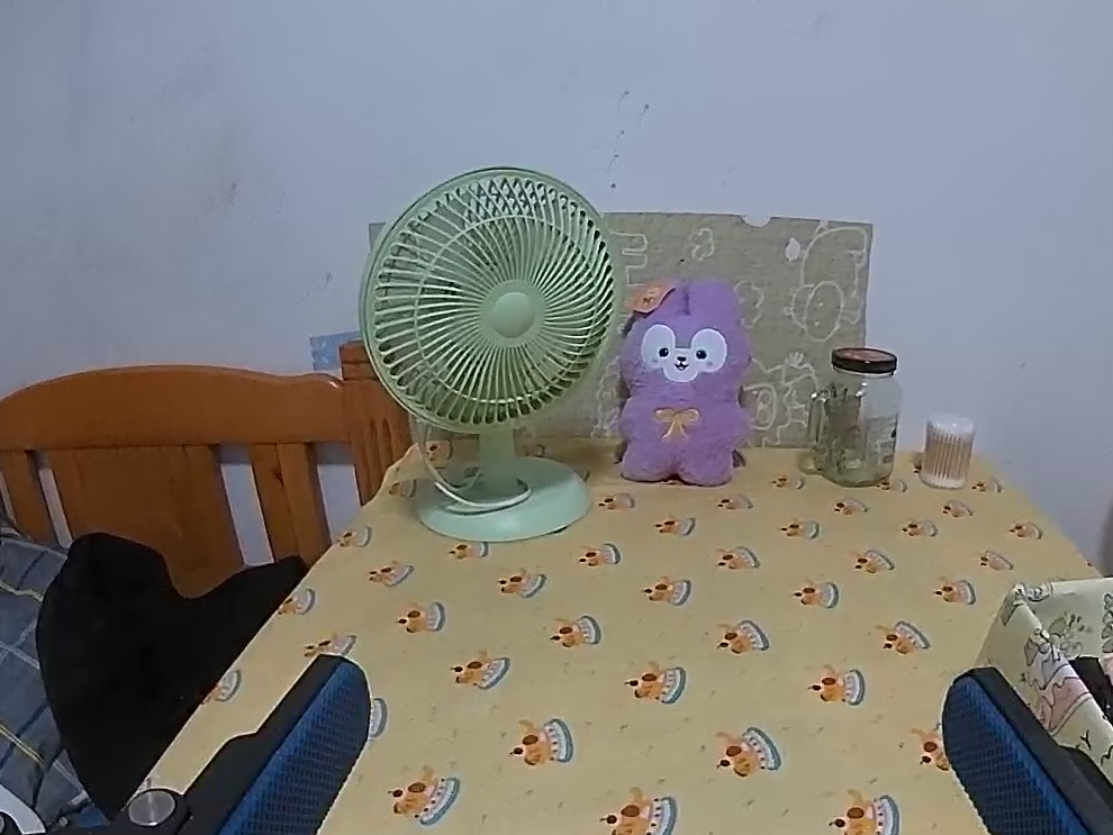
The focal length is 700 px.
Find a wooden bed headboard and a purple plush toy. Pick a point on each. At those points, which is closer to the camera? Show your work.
Wooden bed headboard: at (128, 442), depth ~ 80.3 cm
Purple plush toy: at (685, 355), depth ~ 72.2 cm
Comparison: 72.2 < 80.3
Answer: purple plush toy
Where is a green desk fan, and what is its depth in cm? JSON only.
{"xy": [490, 284], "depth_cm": 50.5}
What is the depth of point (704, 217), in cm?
75.3
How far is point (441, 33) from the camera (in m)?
0.665
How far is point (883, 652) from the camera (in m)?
0.456
